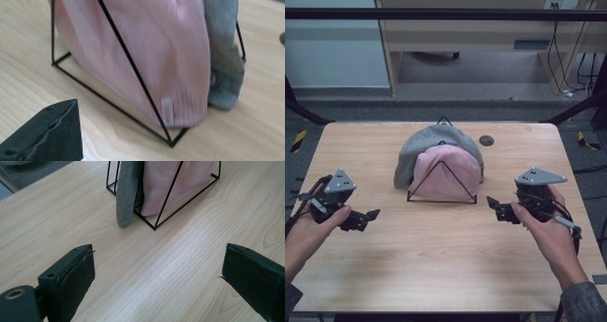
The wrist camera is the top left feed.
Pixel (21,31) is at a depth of forty centimetres.
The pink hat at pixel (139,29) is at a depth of nineteen centimetres.
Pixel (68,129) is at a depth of nine centimetres.
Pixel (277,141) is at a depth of twenty-five centimetres.
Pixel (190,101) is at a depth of twenty-four centimetres.
